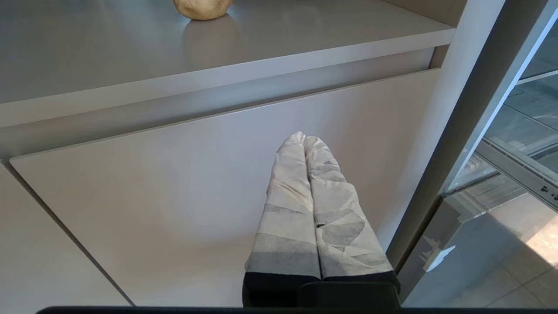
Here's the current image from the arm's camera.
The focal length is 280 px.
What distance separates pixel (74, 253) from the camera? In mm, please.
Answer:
~325 mm
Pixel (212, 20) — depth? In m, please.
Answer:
~0.330 m
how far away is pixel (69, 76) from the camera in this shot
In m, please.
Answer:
~0.228 m
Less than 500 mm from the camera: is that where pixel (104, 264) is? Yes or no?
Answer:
yes
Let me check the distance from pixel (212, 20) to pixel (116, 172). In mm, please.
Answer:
~201 mm
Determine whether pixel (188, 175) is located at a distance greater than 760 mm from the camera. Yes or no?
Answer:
no
